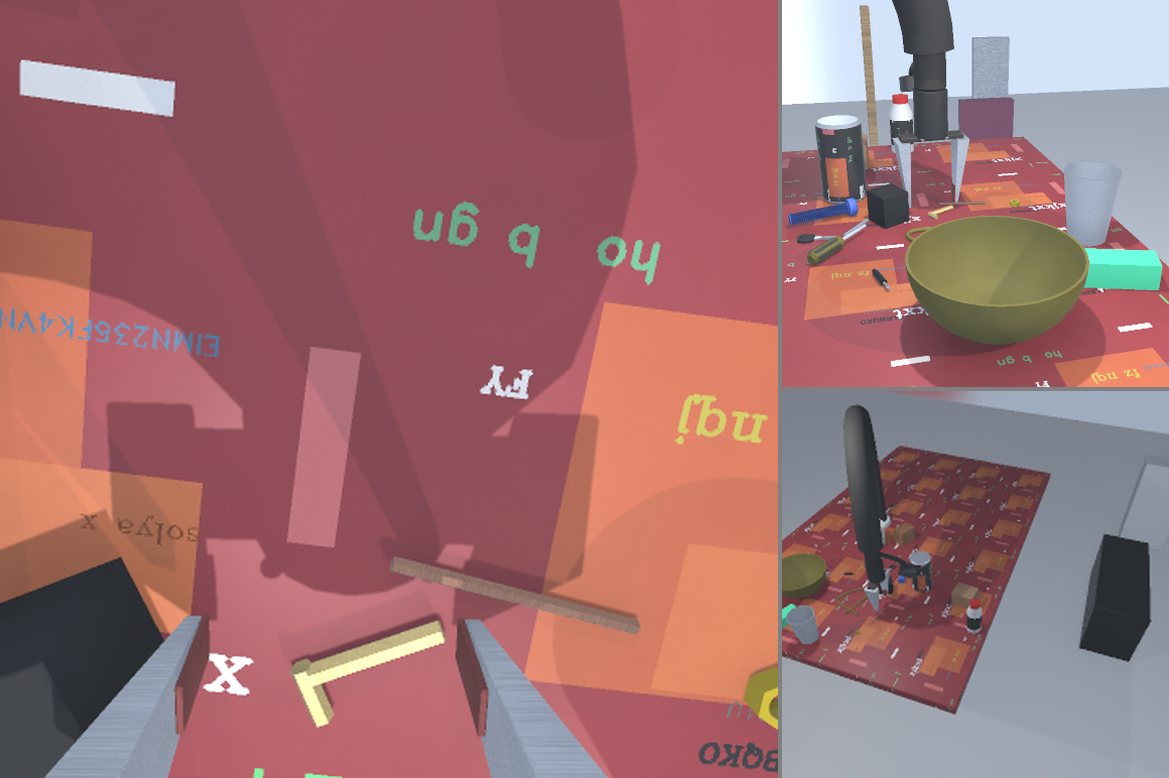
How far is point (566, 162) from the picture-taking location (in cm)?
14.9

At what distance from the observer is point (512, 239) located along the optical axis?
0.15 meters

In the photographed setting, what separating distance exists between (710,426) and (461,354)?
6.7cm

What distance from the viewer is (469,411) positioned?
0.16 meters

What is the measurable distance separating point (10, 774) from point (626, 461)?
0.510 feet

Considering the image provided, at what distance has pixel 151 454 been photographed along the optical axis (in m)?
0.16

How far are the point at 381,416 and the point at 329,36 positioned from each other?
0.291 feet

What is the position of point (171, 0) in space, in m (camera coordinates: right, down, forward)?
(-0.048, -0.086, 0.137)

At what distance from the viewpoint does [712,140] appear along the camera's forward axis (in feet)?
0.49

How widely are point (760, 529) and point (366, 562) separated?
104 mm

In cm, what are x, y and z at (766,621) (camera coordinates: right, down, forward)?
(10.2, 6.3, 17.8)

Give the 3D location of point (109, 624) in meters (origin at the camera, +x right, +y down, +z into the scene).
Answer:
(-0.066, 0.056, 0.146)

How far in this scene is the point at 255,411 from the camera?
15.7 centimetres

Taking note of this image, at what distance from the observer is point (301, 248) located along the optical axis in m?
0.15

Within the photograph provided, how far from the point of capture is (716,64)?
5.79 inches

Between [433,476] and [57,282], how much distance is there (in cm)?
10.4

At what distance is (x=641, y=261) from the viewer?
0.510ft
